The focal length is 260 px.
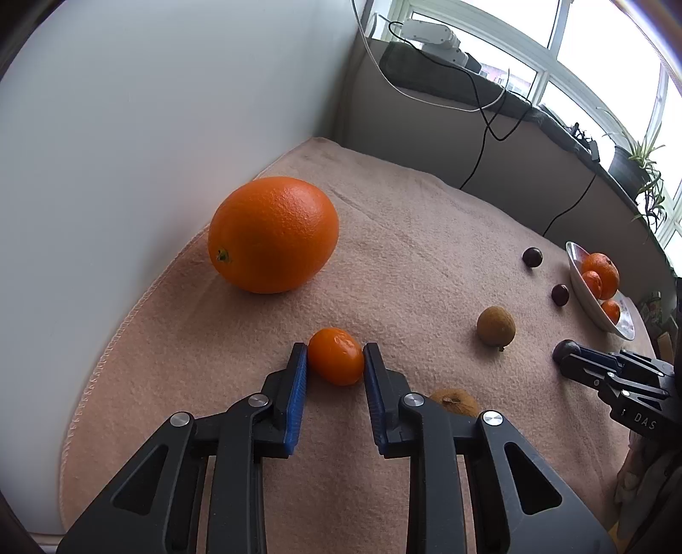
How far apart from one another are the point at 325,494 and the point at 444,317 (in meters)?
0.125

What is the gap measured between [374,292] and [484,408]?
3.89 inches

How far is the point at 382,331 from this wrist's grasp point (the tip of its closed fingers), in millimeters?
29

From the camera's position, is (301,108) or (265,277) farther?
(301,108)

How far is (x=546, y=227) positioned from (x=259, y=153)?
580 millimetres

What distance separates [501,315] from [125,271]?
0.700 feet

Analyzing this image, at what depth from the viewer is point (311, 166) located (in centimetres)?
26.2

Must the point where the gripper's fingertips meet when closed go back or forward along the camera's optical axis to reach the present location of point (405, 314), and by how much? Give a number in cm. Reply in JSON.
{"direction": "forward", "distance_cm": 2.4}

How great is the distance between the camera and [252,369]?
111 millimetres

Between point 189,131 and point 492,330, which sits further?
point 492,330

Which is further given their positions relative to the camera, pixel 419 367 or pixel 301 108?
pixel 301 108

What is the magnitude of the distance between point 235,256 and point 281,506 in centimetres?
10.9

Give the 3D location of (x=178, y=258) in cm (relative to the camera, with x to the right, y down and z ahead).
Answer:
(-9.2, -1.5, 13.4)

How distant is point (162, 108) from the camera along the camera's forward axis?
0.077 metres

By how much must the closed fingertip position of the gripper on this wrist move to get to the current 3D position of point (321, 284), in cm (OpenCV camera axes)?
(-0.8, -3.4, 2.7)

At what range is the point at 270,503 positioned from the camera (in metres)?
0.073

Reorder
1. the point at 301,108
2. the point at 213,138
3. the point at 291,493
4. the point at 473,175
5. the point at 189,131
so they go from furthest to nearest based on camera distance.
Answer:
the point at 473,175
the point at 301,108
the point at 213,138
the point at 189,131
the point at 291,493

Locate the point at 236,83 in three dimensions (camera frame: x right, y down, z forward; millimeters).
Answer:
(-61, -124, 118)

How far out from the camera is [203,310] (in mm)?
125

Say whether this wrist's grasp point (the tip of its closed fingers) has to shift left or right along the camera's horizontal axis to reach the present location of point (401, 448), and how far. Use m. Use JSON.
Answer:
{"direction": "right", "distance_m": 0.019}

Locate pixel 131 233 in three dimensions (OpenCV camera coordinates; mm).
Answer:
(-94, -23, 93)

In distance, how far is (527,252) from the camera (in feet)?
0.783

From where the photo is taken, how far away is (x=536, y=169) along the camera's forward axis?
1.198 feet

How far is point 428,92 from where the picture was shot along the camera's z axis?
0.344m

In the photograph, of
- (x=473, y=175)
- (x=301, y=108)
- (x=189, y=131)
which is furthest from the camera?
(x=473, y=175)

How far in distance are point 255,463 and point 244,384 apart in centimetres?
5.3

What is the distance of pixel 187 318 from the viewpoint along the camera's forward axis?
0.389 feet
